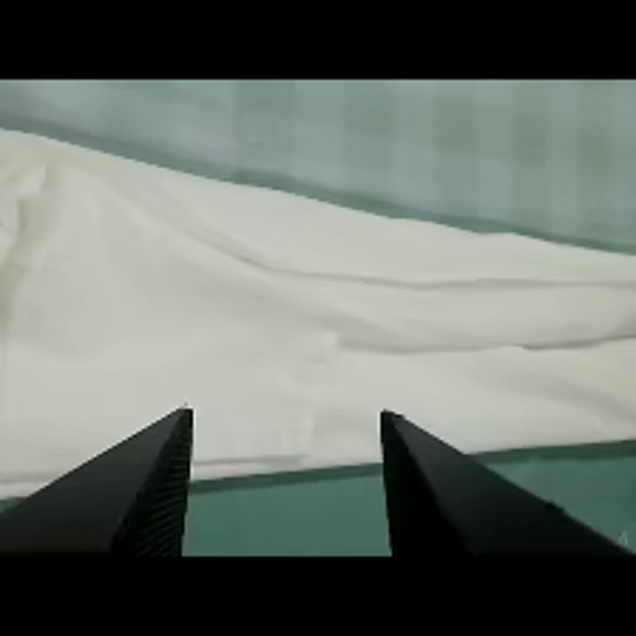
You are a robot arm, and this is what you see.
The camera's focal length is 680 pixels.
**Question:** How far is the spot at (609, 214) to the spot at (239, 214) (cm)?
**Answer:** 33.6 cm

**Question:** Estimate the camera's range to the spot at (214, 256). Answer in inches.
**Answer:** 15.3 in

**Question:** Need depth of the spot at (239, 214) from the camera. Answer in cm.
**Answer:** 39.8 cm

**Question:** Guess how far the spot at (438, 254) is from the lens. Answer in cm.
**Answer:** 47.0 cm

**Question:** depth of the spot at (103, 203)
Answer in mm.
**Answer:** 359 mm

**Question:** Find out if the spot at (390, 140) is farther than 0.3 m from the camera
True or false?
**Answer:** true

